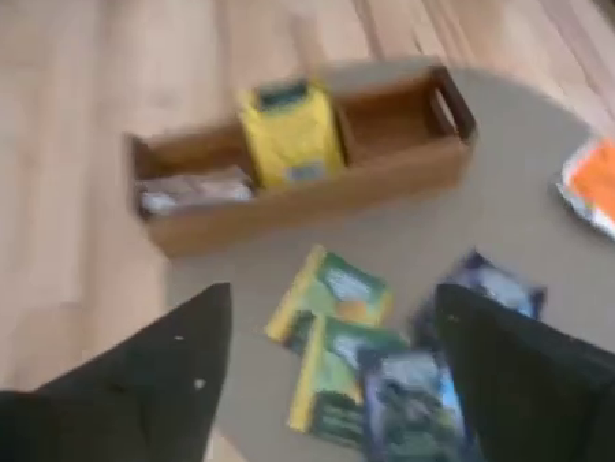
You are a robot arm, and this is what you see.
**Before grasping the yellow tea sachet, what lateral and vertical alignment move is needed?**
Left 0.6 inches, up 0.2 inches.

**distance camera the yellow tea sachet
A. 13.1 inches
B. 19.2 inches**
A.

